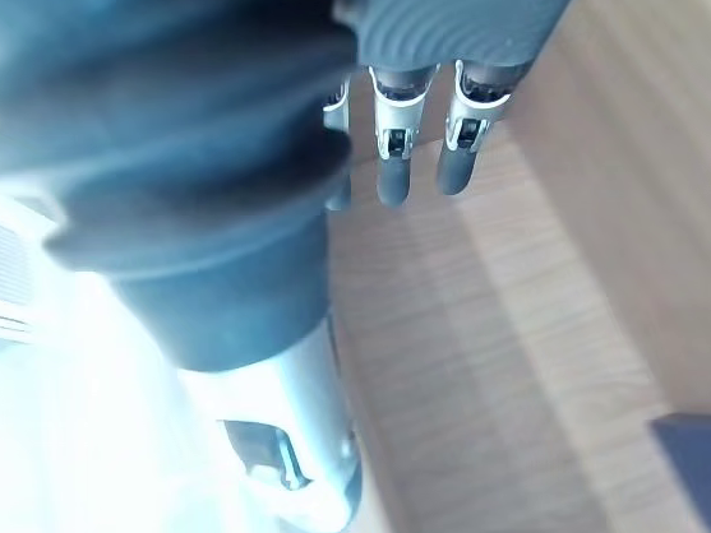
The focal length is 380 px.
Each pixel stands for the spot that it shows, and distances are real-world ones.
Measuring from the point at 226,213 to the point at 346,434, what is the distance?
0.069m

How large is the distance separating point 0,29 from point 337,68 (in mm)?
37

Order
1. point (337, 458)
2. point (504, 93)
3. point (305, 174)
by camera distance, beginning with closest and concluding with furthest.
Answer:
point (305, 174), point (337, 458), point (504, 93)

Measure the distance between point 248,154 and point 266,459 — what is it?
0.071 metres

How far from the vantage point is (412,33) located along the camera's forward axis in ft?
0.210

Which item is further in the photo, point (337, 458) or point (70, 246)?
point (337, 458)

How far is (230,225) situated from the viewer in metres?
0.055

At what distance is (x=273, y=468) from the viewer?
9.1 cm

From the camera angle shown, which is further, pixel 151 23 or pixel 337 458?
pixel 337 458

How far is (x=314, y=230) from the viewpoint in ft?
0.214

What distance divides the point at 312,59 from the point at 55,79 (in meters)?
0.029

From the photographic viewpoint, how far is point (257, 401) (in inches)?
3.13

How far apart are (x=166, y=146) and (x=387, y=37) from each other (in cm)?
4.0

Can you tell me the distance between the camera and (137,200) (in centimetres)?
5.0

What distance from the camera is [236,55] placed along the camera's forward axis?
0.046 metres

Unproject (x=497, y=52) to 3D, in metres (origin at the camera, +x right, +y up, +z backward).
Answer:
(0.025, 0.038, -0.072)

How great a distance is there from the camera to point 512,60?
75 millimetres

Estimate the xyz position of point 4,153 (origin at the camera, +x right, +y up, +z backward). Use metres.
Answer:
(-0.040, 0.013, -0.044)

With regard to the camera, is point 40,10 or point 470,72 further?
point 470,72

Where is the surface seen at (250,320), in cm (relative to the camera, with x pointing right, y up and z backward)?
(-2.0, -1.0, -7.1)

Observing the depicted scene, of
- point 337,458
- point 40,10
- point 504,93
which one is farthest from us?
point 504,93

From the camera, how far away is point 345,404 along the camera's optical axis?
9.7cm

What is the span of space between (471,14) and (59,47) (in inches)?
2.22
